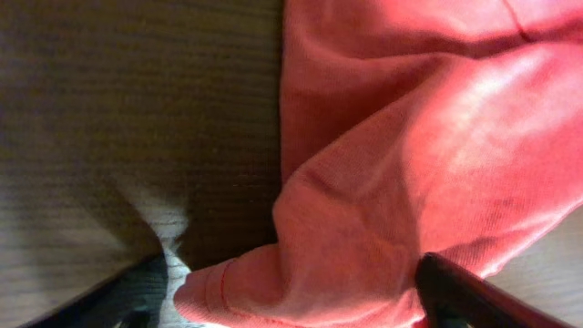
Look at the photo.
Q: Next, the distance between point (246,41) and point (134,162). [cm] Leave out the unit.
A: 4.8
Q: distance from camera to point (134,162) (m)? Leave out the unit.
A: 0.086
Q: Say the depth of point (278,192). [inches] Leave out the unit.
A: 4.1
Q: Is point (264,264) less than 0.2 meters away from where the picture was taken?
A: yes
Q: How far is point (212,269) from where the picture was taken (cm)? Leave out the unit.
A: 8.8
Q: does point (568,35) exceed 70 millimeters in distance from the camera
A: yes
